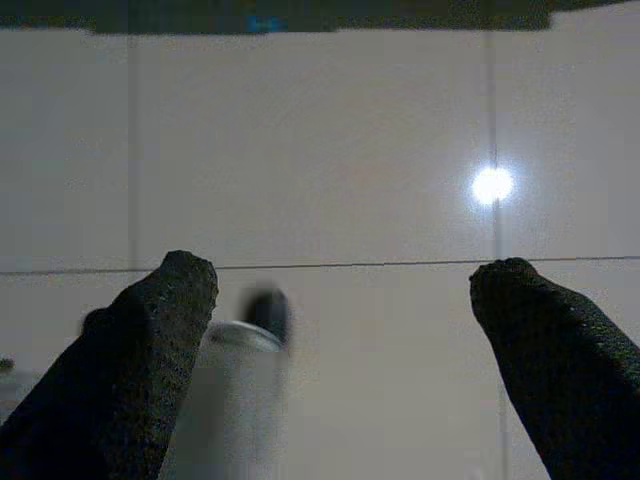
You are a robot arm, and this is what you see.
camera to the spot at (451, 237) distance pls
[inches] about 25.0 in
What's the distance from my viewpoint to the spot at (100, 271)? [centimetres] about 59.1 cm
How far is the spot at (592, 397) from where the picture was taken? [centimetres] about 6.2 cm
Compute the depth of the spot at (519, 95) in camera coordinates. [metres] about 0.657 m
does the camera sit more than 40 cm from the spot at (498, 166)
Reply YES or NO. YES
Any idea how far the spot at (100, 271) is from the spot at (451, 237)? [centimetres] about 53.7 cm
